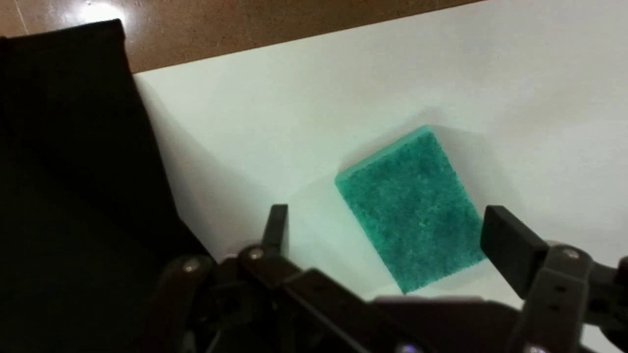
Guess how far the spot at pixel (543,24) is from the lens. about 7.2 inches
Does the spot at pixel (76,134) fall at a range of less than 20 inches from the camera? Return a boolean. true
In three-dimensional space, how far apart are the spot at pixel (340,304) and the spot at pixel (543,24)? about 7.1 inches
